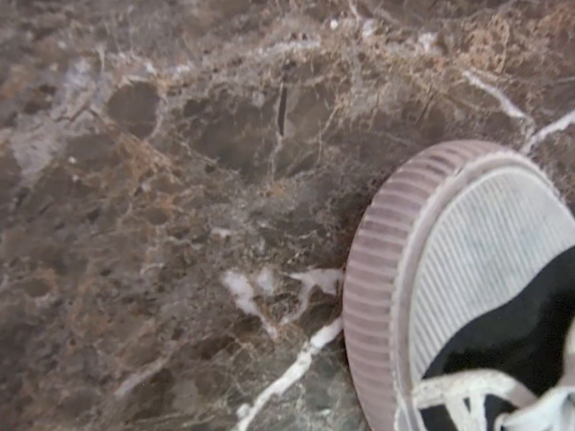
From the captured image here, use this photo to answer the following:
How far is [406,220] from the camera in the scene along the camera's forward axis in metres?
0.12

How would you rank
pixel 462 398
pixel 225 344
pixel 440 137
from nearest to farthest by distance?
pixel 462 398 → pixel 225 344 → pixel 440 137

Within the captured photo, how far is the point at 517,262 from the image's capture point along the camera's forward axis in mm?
122

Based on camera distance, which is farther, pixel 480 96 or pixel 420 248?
pixel 480 96

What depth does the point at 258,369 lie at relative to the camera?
0.473 feet

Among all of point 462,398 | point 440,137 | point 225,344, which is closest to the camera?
point 462,398

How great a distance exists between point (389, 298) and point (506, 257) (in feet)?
0.13

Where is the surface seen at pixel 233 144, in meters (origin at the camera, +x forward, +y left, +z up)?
(0.149, 0.018, 0.023)

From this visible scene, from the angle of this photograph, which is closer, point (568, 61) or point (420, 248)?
point (420, 248)

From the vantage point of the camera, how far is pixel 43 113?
13.9 cm

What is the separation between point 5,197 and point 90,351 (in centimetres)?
5.1

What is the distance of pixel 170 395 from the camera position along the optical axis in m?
0.14

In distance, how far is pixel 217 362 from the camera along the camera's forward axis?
5.59 inches

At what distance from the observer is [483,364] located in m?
0.12

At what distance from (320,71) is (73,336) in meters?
0.12

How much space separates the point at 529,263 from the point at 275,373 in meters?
0.09

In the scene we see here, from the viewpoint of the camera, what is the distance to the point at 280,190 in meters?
0.15

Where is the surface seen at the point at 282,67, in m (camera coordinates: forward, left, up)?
(0.154, 0.001, 0.050)

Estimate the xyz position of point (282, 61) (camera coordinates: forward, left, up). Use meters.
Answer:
(0.154, 0.001, 0.053)

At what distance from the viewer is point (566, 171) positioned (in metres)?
0.17

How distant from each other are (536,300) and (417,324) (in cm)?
4.3

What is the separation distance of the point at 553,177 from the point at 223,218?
0.14m

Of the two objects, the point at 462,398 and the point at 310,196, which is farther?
the point at 310,196
